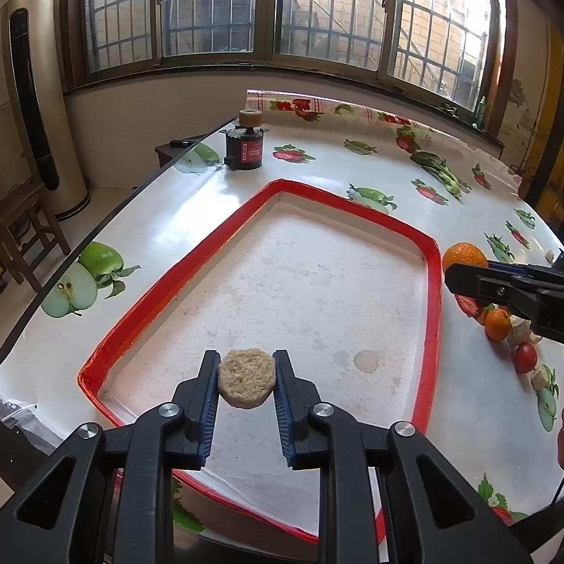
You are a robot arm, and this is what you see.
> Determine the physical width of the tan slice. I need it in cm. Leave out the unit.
2.3
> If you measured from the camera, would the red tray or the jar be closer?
red tray
